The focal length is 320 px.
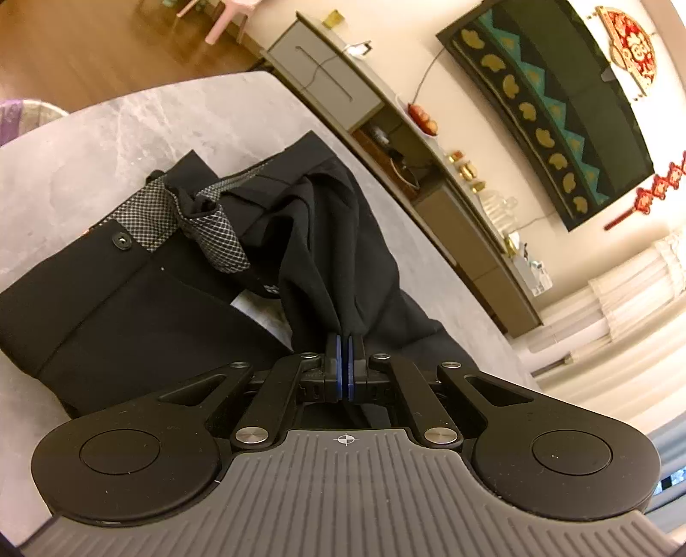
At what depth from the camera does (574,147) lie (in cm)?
143.6

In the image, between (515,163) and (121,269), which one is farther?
(515,163)

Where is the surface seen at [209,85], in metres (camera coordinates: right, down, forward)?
(-0.180, -0.234, 0.331)

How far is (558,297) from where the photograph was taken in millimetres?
2166

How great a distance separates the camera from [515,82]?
1338 mm

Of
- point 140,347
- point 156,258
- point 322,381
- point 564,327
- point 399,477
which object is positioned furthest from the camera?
point 564,327

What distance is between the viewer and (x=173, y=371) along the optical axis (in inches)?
5.86

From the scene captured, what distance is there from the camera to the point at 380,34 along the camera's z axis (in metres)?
1.432

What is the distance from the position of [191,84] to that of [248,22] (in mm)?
1801

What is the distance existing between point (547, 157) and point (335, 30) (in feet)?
4.655

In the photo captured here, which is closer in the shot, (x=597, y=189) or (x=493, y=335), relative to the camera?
(x=493, y=335)

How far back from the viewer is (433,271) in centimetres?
54.5

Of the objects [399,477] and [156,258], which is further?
[156,258]

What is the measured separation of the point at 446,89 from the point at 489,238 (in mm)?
878

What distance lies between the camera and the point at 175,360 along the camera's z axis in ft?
0.502

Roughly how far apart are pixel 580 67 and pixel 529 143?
60.7 cm

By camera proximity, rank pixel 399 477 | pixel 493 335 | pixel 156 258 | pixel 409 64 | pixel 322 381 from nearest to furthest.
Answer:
1. pixel 399 477
2. pixel 322 381
3. pixel 156 258
4. pixel 493 335
5. pixel 409 64

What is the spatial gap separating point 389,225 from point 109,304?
42.0cm

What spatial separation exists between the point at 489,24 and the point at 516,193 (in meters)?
1.050

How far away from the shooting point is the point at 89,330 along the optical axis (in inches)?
4.83

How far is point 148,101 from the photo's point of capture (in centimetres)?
23.9

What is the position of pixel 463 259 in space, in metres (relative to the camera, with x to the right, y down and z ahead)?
(0.627, -0.059, 1.730)

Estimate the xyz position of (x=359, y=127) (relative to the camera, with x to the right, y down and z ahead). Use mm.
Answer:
(38, -711, 1507)
